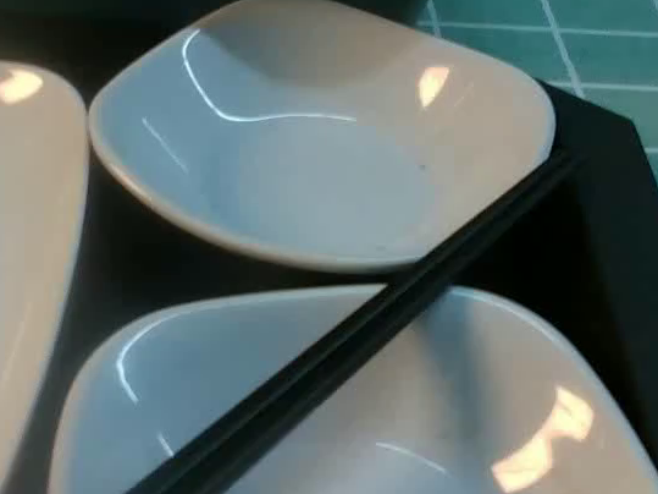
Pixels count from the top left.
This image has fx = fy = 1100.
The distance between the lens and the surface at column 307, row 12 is 37.9 cm.
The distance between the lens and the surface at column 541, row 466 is 25.7 cm.
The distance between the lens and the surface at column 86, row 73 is 38.2 cm.
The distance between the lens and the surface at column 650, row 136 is 40.1 cm.
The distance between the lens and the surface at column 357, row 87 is 37.6 cm.
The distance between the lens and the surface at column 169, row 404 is 27.0 cm.
